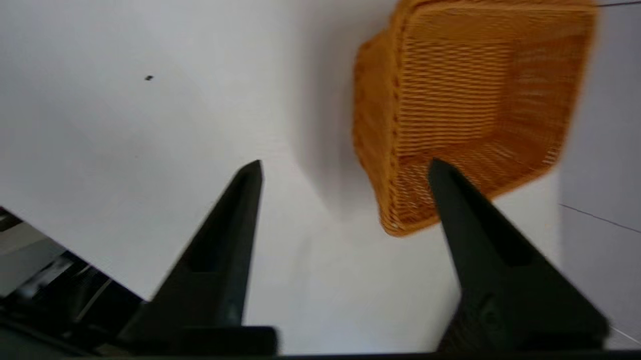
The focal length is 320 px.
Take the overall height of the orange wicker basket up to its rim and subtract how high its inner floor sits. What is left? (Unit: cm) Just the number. 7.6
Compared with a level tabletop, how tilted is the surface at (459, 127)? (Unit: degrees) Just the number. 1
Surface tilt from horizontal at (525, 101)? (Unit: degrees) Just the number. 75
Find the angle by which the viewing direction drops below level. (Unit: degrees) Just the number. 53
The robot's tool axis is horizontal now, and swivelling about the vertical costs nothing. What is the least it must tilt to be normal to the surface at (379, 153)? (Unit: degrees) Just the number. 23
